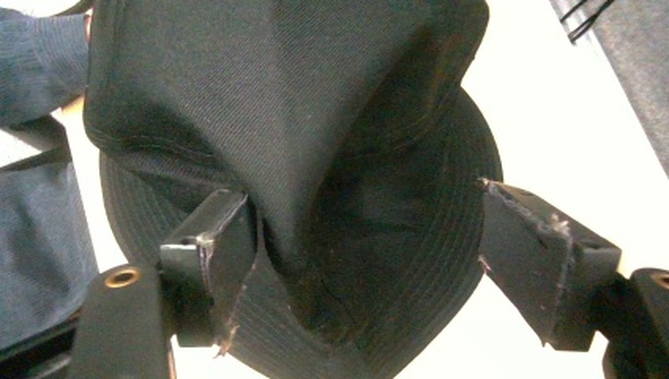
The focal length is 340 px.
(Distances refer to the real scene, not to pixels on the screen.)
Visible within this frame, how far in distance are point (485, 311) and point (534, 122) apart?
0.694 ft

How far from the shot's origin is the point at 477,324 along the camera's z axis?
0.34 metres

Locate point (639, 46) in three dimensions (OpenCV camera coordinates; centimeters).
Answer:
(100.4, -46.8, 112.1)

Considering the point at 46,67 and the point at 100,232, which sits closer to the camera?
the point at 46,67

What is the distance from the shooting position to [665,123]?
42.39 inches

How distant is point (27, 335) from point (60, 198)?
0.15m

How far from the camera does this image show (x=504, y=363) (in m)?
0.34

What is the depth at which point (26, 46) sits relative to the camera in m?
0.31

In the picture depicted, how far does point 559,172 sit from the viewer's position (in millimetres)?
366

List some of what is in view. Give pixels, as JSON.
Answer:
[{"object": "hat", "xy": [316, 119]}]

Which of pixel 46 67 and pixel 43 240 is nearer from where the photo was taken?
pixel 46 67

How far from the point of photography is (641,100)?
108.9 cm

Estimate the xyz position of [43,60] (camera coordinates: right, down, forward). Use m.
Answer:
(-0.274, -0.121, 0.321)

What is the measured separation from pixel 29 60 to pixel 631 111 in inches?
57.02

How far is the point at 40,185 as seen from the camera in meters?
0.41

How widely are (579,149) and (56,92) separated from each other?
556mm

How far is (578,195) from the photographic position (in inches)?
14.25

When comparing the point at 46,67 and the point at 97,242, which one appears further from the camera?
the point at 97,242
